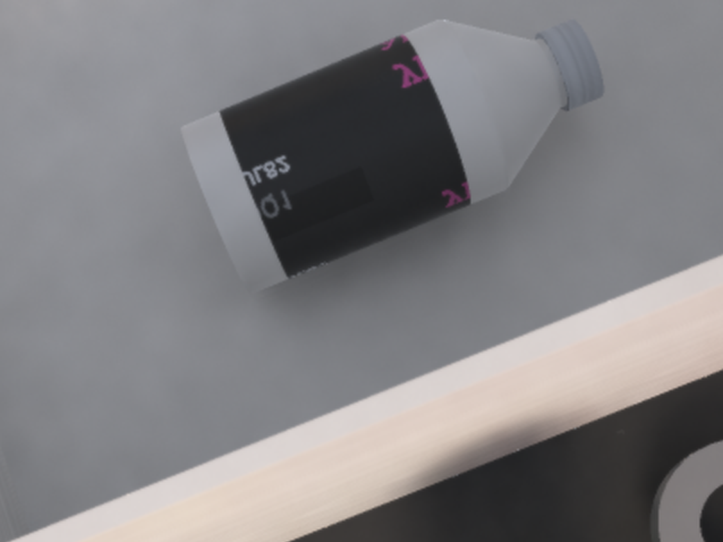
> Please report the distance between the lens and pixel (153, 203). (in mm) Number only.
524
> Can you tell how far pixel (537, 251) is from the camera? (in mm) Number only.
509
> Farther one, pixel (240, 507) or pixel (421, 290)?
pixel (421, 290)
